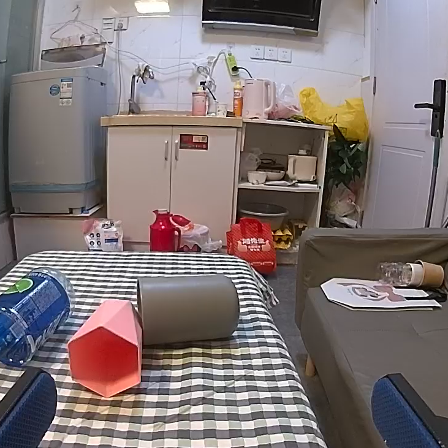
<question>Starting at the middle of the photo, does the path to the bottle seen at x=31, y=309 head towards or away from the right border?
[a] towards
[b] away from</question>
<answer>b</answer>
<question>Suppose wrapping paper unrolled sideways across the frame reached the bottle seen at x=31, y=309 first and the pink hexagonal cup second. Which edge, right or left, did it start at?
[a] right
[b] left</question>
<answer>b</answer>
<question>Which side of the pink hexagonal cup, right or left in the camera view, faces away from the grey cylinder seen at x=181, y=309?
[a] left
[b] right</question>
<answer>a</answer>
